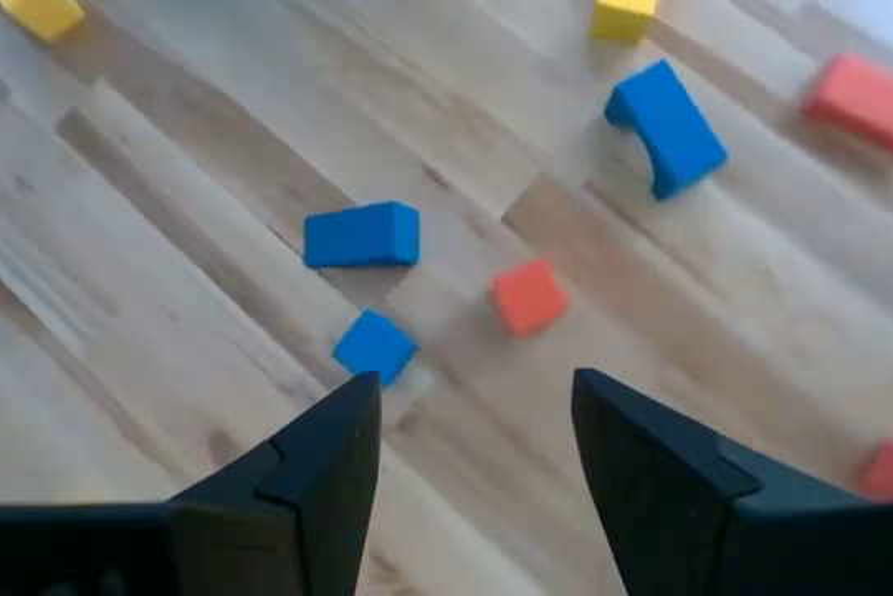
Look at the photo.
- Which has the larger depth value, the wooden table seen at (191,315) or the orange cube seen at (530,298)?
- the wooden table
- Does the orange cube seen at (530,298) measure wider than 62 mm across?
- no
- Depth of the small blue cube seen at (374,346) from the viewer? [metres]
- ~0.266 m
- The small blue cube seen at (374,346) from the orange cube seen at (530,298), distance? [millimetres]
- ~80 mm
